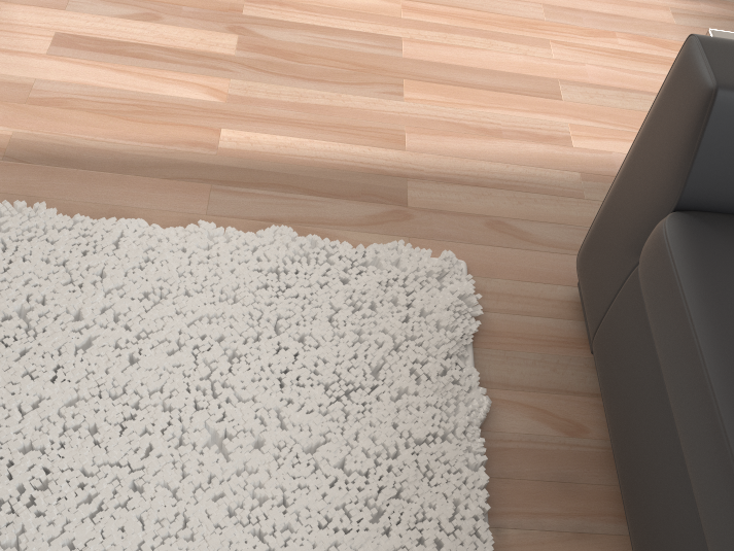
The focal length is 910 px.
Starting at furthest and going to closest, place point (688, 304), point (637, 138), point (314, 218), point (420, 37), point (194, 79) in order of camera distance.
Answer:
point (420, 37) > point (194, 79) > point (314, 218) > point (637, 138) > point (688, 304)

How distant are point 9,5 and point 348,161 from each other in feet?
2.98

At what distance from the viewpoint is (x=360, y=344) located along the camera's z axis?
167cm

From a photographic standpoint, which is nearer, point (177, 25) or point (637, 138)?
point (637, 138)

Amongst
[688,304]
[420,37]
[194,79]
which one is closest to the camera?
[688,304]

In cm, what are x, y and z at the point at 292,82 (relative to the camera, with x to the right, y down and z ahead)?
(-18, -46, 213)

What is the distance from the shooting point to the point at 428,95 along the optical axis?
2.18m

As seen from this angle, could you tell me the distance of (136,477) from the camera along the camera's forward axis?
57.4 inches

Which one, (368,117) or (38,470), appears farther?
(368,117)

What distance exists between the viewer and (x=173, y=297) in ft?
5.48

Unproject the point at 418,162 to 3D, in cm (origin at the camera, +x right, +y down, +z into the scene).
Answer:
(12, -25, 203)

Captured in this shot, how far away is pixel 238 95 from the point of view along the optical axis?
6.79ft

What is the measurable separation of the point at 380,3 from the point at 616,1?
74 cm

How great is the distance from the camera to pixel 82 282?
5.43 ft

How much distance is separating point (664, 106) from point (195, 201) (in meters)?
0.94

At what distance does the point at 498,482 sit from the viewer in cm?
159

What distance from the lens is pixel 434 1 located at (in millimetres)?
2435

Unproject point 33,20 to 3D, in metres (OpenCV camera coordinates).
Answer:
(-0.79, -0.60, 2.11)

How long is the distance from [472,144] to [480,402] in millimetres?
691

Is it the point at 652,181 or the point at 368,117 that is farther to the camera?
the point at 368,117

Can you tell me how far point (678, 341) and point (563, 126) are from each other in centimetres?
101

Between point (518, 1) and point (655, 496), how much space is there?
5.14ft

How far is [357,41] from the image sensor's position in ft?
7.43
